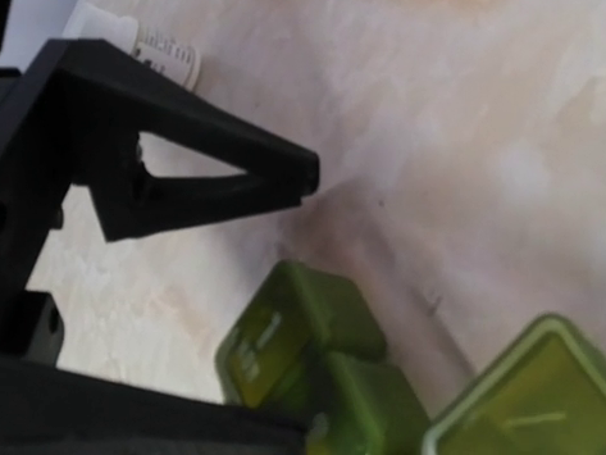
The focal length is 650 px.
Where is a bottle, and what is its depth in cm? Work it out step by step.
Position in the image: (153, 48)
Edge pixels: (74, 16), (198, 69)
Span in the image = √((198 - 74)² + (69 - 16)²) = 135 px
Actual span ≈ 6.1 cm
Distance from the camera = focal length · actual span / span in the image = 650 · 6.1 / 135 = 29.4 cm
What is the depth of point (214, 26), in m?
0.306
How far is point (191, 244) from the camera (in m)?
0.250
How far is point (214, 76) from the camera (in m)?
0.287
